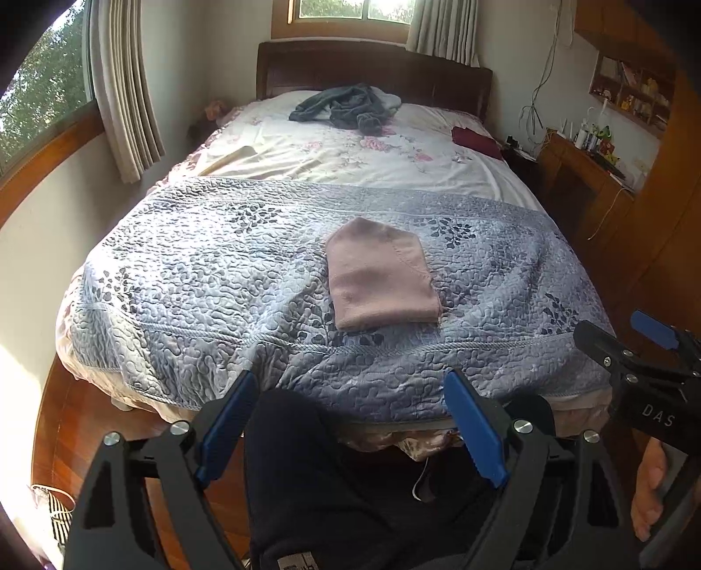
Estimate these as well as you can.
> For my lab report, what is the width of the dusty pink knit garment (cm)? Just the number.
22.4
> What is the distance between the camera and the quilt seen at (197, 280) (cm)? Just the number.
55.7
